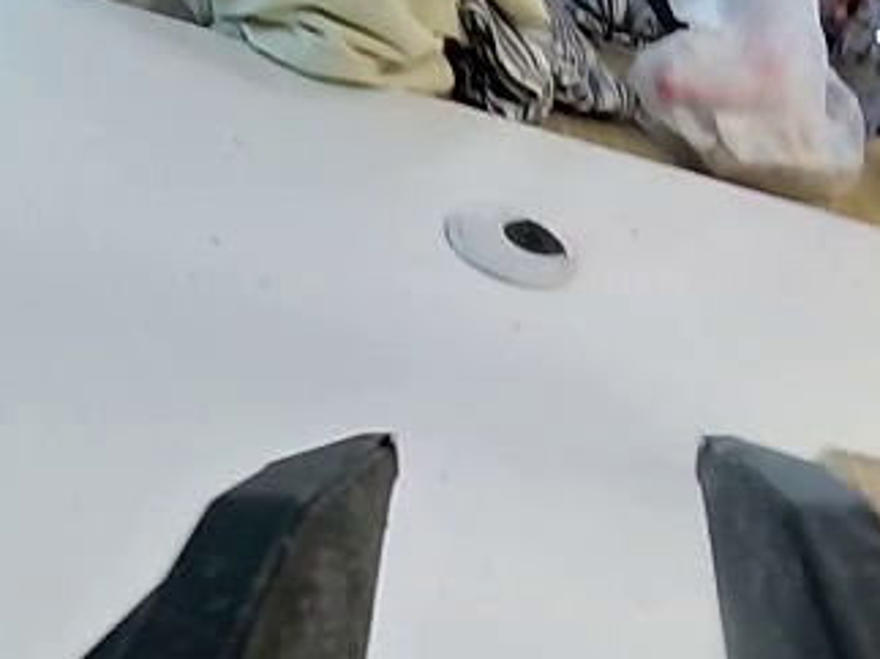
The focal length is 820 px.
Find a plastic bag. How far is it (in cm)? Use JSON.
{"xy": [736, 85], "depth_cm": 53.0}
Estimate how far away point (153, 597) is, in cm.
6.4
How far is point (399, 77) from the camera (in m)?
0.423
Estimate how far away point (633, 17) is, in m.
0.626
